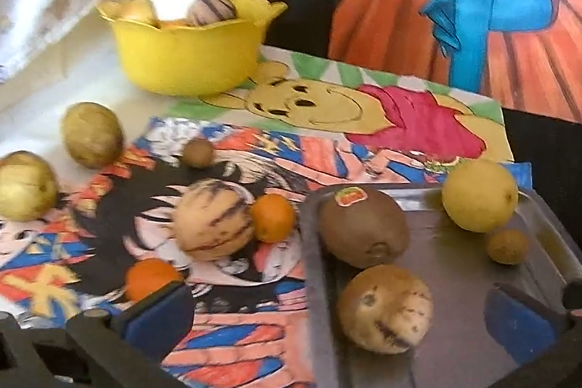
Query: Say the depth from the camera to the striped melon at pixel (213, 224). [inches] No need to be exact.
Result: 10 inches
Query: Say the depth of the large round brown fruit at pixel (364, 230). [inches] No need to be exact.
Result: 11 inches
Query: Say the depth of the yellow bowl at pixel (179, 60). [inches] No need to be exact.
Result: 17 inches
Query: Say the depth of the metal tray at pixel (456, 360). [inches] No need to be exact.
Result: 9 inches
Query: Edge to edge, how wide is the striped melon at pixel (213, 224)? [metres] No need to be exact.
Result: 0.05 metres
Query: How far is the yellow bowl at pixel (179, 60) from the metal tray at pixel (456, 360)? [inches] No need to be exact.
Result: 15 inches
